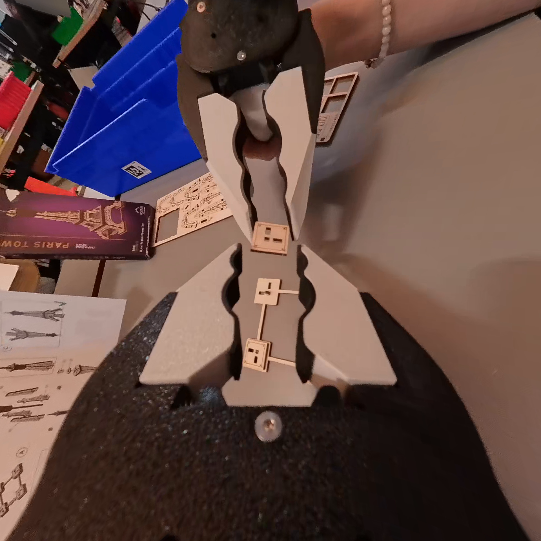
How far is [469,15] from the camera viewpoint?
0.19 m

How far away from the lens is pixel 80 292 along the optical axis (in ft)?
1.36

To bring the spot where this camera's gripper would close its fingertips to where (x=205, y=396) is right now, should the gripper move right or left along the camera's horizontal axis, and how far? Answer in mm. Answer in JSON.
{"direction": "left", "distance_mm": 17}

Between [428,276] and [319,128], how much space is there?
19.6cm

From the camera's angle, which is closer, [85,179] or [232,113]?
[232,113]

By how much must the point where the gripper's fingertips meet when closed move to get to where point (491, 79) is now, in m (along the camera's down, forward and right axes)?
(-0.141, 0.032, 0.180)

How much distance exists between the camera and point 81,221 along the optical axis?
1.036 feet

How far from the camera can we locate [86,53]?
2.38 m

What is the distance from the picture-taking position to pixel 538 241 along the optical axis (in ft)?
0.47

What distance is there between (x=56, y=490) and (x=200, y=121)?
17.4 cm

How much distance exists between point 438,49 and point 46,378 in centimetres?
54.1

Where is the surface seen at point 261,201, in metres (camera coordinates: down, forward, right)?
(-0.081, 0.266, -0.011)

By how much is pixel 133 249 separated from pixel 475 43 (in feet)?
1.42

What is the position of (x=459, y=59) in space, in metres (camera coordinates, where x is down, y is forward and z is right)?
(-0.189, 0.203, 0.169)

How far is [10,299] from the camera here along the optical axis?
0.761ft

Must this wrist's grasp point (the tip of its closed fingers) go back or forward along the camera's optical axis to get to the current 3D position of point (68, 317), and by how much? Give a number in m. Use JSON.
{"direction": "forward", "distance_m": 0.112}

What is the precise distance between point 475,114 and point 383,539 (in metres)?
0.27

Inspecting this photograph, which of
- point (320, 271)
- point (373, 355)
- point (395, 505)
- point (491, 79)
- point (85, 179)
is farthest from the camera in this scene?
point (85, 179)

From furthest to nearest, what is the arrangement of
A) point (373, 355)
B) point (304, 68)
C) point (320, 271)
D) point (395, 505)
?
1. point (304, 68)
2. point (320, 271)
3. point (373, 355)
4. point (395, 505)

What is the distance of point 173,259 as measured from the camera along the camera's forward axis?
1.024ft

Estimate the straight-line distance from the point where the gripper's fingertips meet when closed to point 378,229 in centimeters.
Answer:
10.1

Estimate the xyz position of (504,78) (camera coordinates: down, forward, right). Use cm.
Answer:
(-15.2, 18.0, 18.6)

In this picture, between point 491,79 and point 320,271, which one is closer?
point 320,271

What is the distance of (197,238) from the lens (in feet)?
0.99

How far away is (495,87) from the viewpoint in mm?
181

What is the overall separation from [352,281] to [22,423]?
0.38 metres

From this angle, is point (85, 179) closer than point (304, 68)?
No
